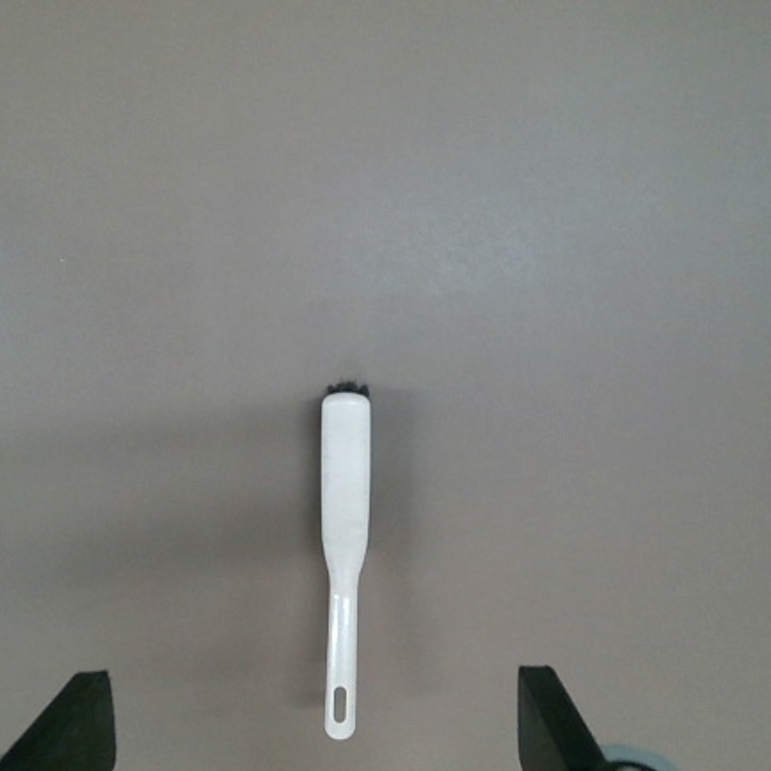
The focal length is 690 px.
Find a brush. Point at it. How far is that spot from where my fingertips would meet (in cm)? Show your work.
Where the fingertips would meet: pixel (316, 679), depth ≈ 16.4 cm
Brush: pixel (343, 482), depth ≈ 54.7 cm
Forward = object depth − fingertip depth = 54.7 − 16.4 = 38.3 cm
Right of the fingertips ≈ -0.3 cm
Down from the fingertips ≈ -1.8 cm
Total distance = √(forward² + right² + down²) = √(38.3² + (-0.3)² + (-1.8)²) = 38.3 cm
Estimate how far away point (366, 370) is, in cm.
58.0
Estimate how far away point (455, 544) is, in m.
0.609
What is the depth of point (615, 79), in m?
0.535
